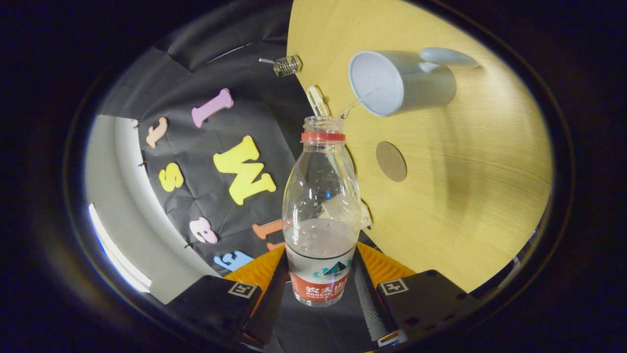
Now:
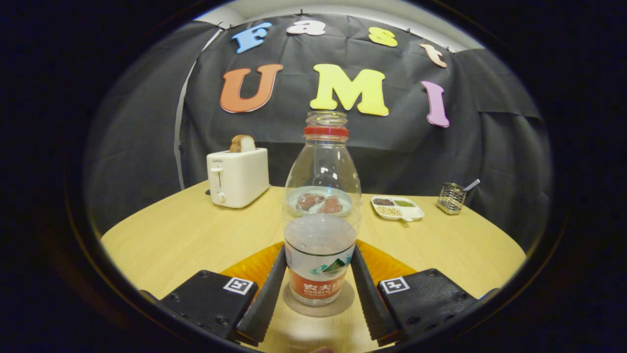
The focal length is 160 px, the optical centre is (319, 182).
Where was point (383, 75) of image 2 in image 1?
hidden
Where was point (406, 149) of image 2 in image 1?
hidden
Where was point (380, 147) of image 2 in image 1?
hidden
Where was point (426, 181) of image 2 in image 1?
hidden
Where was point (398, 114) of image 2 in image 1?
hidden
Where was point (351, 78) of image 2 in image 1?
hidden
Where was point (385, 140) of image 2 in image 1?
hidden
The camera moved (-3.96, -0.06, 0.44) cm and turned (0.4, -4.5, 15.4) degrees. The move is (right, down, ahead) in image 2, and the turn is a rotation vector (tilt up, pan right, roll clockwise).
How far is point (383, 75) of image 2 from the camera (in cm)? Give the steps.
Match in image 1: hidden, so can't triangulate
Depth ≈ 61.3 cm
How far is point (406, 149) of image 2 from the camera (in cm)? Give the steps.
Match in image 1: hidden, so can't triangulate
Depth ≈ 71.1 cm
